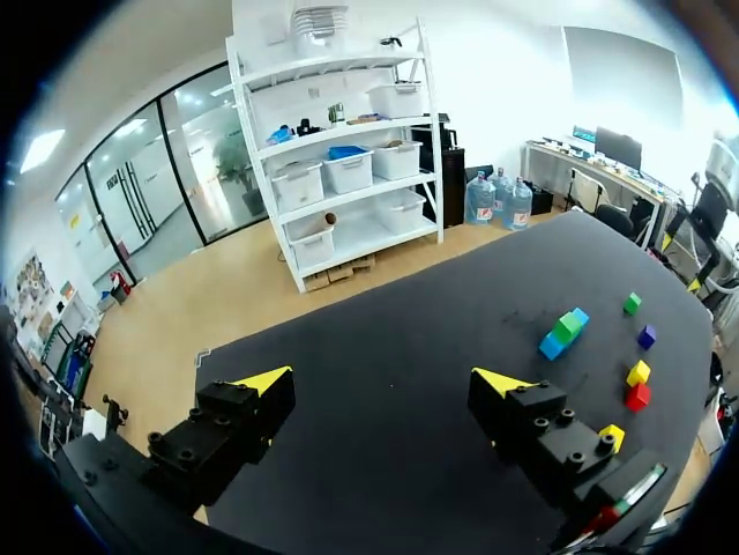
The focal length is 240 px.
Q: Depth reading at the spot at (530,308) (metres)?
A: 0.361 m
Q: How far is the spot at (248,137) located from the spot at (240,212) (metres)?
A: 2.006 m
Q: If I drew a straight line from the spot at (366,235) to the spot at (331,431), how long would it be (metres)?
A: 1.614 m
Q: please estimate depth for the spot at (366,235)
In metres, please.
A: 1.777 m
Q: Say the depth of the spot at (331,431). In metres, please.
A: 0.255 m
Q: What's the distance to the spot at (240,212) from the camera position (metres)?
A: 2.639 m
